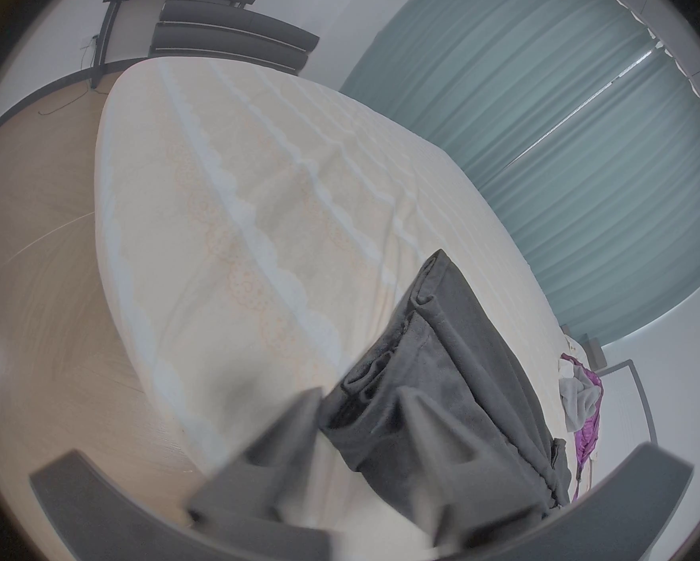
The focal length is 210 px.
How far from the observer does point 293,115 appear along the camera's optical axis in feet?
0.691

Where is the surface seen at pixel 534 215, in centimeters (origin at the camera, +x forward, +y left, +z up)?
(110.7, -129.4, 47.3)

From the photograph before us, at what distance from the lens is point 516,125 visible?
3.130ft

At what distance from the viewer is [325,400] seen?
0.303 ft

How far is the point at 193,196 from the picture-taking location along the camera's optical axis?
102 mm

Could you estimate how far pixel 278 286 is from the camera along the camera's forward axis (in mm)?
108

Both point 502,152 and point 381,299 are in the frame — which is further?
point 502,152

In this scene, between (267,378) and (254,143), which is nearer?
(267,378)

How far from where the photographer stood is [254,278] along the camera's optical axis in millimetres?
103

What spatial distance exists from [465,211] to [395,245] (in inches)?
15.55

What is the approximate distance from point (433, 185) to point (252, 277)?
1.359ft

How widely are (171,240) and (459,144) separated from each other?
5.830ft

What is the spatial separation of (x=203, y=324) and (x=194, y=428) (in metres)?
0.046

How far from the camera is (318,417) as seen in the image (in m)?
0.084

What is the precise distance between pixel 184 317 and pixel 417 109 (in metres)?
1.970

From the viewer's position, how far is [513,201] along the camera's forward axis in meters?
1.171

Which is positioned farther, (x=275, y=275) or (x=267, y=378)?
(x=275, y=275)

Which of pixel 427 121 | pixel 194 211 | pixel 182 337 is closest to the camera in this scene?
pixel 182 337

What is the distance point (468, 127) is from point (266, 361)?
1817mm

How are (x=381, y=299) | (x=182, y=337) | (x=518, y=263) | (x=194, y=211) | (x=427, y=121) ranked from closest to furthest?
(x=182, y=337) → (x=194, y=211) → (x=381, y=299) → (x=518, y=263) → (x=427, y=121)

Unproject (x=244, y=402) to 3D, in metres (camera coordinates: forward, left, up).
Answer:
(0.075, 0.046, -0.051)

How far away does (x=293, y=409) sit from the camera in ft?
0.262

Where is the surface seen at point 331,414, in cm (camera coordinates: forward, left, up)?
(8.8, 0.9, -6.4)
